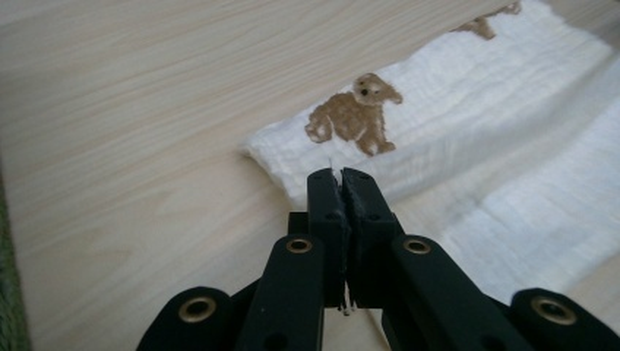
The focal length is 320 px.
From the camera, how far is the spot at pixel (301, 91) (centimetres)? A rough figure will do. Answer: 23 cm
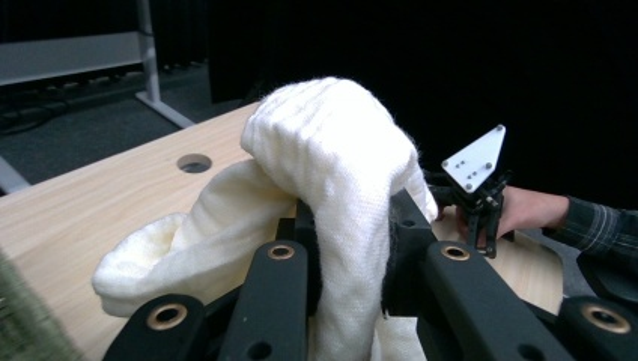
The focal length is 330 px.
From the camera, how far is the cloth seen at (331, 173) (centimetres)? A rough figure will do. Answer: 8 cm
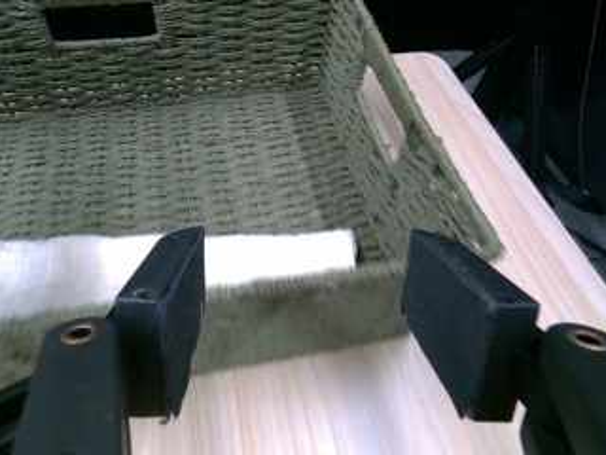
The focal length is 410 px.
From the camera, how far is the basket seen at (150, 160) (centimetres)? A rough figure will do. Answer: 35 cm
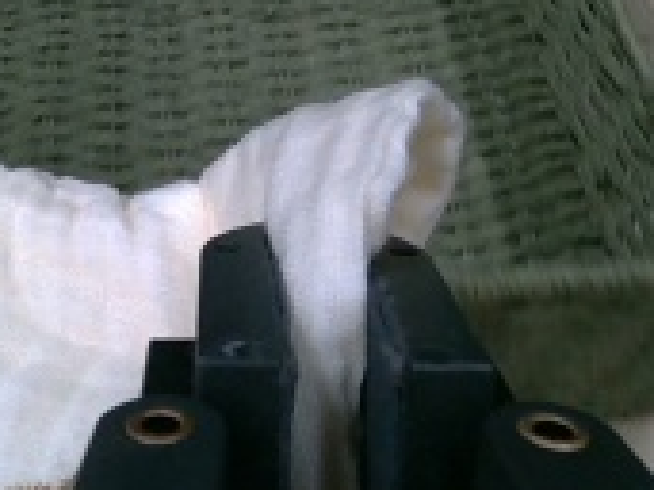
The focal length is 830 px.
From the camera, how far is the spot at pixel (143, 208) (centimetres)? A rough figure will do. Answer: 10 cm
